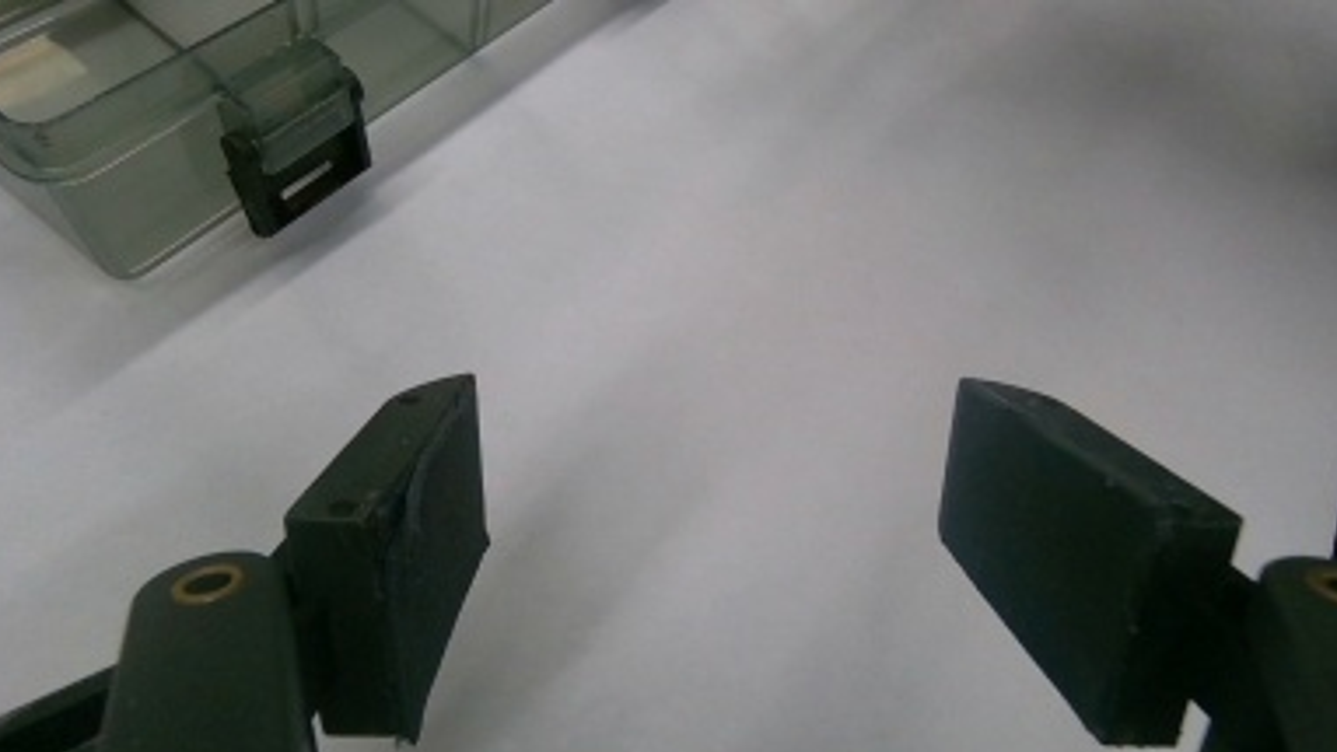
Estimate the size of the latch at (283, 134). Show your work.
True span ~ 2.8 cm
Edges: (230, 171), (359, 82)
Apparent span = sqrt((359 - 230)**2 + (171 - 82)**2) = 157 px
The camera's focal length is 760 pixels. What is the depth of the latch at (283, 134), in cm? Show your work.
Depth = focal length * true span / apparent span = 760 * 2.8 / 157 = 13.6 cm
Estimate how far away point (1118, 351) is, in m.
0.196
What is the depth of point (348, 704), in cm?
7.3
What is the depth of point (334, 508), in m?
0.070
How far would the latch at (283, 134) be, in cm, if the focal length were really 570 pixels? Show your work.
Depth = focal length * true span / apparent span = 570 * 2.8 / 157 = 10.2 cm
